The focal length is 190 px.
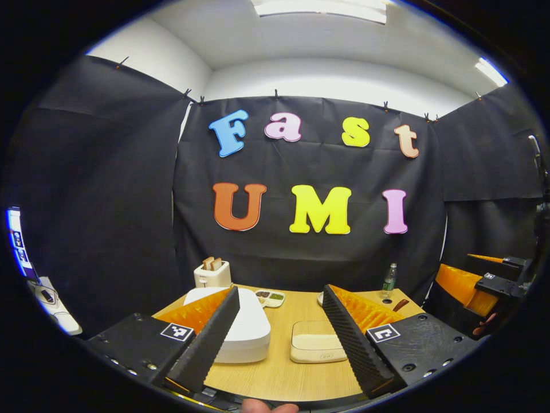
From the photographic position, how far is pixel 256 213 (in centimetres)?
101.3

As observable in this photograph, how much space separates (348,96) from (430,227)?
3.709 feet

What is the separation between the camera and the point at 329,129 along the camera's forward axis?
3.214 feet

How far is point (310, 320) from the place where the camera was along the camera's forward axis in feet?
1.888

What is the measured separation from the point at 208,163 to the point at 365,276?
3.944 feet

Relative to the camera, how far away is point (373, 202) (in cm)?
91.0

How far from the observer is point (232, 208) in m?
1.021

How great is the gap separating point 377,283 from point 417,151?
0.940m

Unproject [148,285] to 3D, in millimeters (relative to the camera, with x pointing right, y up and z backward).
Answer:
(-724, -495, -758)

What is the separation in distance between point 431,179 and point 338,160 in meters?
0.599

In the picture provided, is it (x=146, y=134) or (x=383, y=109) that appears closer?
(x=146, y=134)

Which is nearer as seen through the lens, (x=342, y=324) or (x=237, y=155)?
(x=342, y=324)

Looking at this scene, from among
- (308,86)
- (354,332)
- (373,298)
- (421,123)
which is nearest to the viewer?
(354,332)

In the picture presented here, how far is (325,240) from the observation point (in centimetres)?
96.2

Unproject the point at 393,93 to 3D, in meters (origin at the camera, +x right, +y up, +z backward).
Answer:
(0.875, 0.988, -0.902)

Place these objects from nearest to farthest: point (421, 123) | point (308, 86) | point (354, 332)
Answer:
1. point (354, 332)
2. point (421, 123)
3. point (308, 86)

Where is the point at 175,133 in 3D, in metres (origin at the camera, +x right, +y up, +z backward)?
(-0.631, 0.519, -0.944)

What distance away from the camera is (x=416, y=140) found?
81.6 cm

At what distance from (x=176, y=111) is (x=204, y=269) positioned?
1.077 meters

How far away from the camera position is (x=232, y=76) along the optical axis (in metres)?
1.199

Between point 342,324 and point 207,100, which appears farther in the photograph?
point 207,100

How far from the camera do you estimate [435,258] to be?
72.3 cm

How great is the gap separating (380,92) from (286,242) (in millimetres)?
1406
